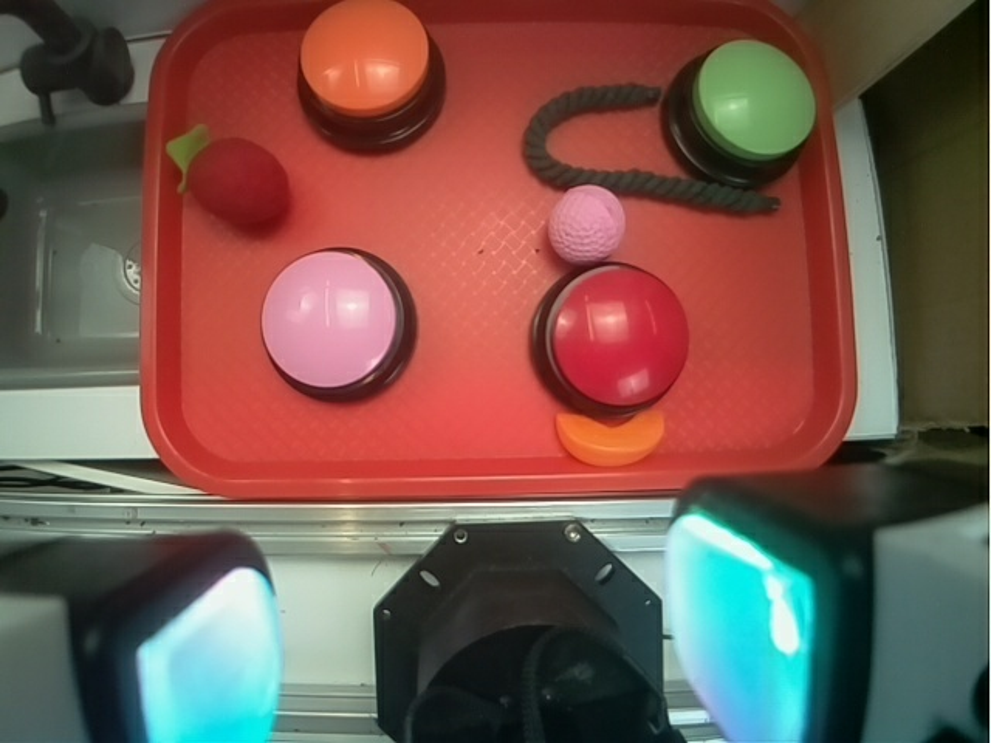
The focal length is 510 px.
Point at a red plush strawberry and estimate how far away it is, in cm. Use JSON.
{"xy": [237, 181], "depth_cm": 26.3}
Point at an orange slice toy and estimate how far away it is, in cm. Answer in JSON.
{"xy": [612, 438], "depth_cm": 27.8}
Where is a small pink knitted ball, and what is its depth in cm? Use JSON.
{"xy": [587, 225], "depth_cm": 25.7}
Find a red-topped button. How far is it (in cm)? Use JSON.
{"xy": [618, 335], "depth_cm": 25.7}
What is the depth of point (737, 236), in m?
0.297
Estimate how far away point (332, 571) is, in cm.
28.5
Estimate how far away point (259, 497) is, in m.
0.281
